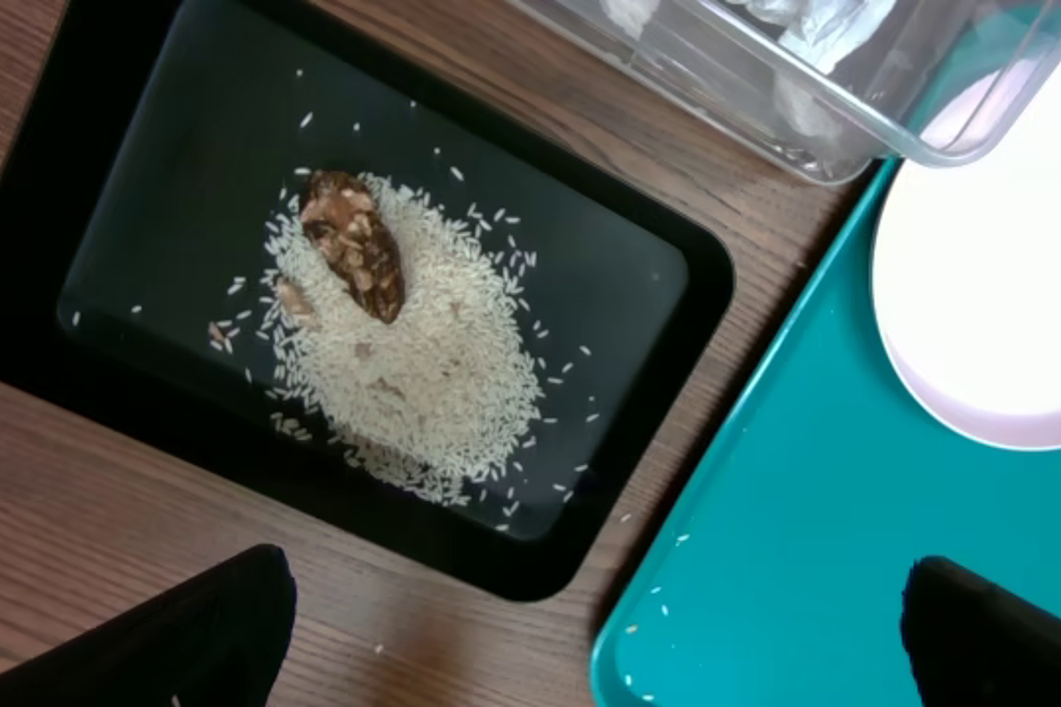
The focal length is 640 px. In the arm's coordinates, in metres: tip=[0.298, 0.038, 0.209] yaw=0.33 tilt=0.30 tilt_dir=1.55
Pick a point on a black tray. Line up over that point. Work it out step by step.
Black tray: pixel (164, 144)
Going straight down, the gripper lands at: (552, 348)
Error right in the picture ≈ -0.165 m
Error up in the picture ≈ 0.089 m
Picture right, in the arm's axes = (cos(yaw), sin(yaw)) = (cos(0.33), sin(0.33)) = (0.946, 0.324)
Picture up, in the arm's axes = (-sin(yaw), cos(yaw)) = (-0.324, 0.946)
Move = error right × picture right + error up × picture up = -0.165 × (0.946, 0.324) + 0.089 × (-0.324, 0.946) = (-0.185, 0.031) m
Target = tip + move = (0.298, 0.038) + (-0.185, 0.031) = (0.113, 0.069) m
Length of the move = √((-0.185)² + 0.031²) = 0.188 m
Lined up before the move (within 0.02 m)? 0.188 ≥ 0.02, so no
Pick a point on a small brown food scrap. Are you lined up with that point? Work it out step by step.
Small brown food scrap: pixel (344, 226)
Going straight down, the gripper lands at: (552, 348)
Error right in the picture ≈ -0.086 m
Error up in the picture ≈ 0.056 m
Picture right, in the arm's axes = (cos(yaw), sin(yaw)) = (cos(0.33), sin(0.33)) = (0.946, 0.324)
Picture up, in the arm's axes = (-sin(yaw), cos(yaw)) = (-0.324, 0.946)
Move = error right × picture right + error up × picture up = -0.086 × (0.946, 0.324) + 0.056 × (-0.324, 0.946) = (-0.099, 0.025) m
Target = tip + move = (0.298, 0.038) + (-0.099, 0.025) = (0.199, 0.063) m
Length of the move = √((-0.099)² + 0.025²) = 0.102 m
Lined up (within 0.02 m)? 0.102 ≥ 0.02, so no
